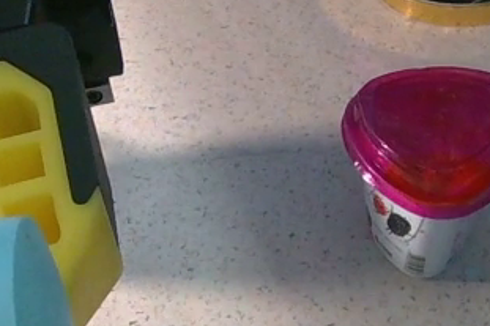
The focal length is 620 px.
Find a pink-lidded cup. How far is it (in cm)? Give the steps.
Location: (435, 137)
Endpoints: (417, 68), (467, 234)
Size in pixels = sqrt((467 - 417)^2 + (234 - 68)^2) = 173 px
Real size: about 9.9 cm
Distance from the camera = focal length * real size / size in pixels = 620 * 9.9 / 173 = 35.5 cm
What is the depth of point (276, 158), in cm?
47.6
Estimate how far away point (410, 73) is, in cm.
34.5
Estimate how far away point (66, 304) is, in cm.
10.3
